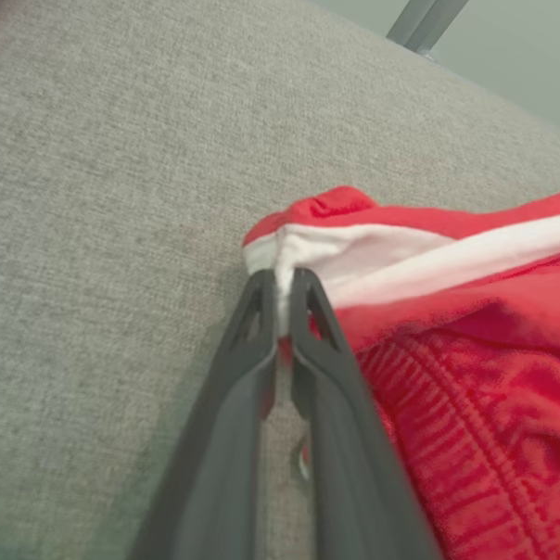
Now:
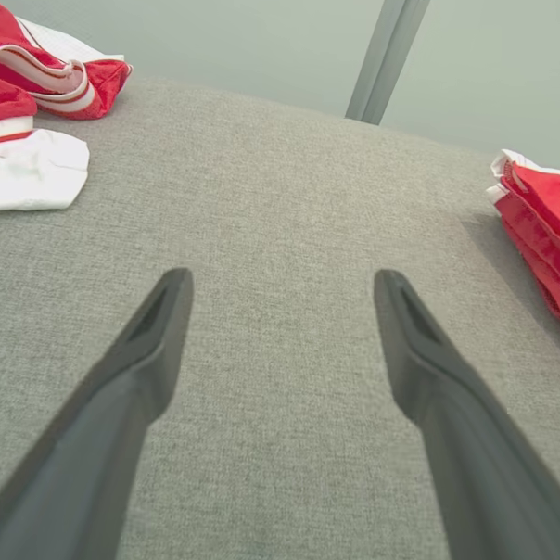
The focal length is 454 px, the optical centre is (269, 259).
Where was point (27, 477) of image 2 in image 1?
on the gripper
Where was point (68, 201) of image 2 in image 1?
out of view
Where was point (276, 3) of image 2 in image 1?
out of view
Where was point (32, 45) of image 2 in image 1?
out of view
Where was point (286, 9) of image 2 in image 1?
out of view
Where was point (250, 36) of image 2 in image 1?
out of view
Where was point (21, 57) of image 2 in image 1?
out of view
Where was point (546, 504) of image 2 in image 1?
on the gripper
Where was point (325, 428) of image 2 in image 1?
out of view
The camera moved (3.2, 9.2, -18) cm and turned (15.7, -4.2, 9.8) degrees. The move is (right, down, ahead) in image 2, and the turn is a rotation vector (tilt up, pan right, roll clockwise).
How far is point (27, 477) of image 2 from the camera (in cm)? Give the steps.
Match in image 1: it moves with the camera, so can't triangulate
Depth ≈ 6.0 cm
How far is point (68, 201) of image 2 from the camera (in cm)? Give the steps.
Match in image 1: out of view, so can't triangulate
Depth ≈ 24.1 cm
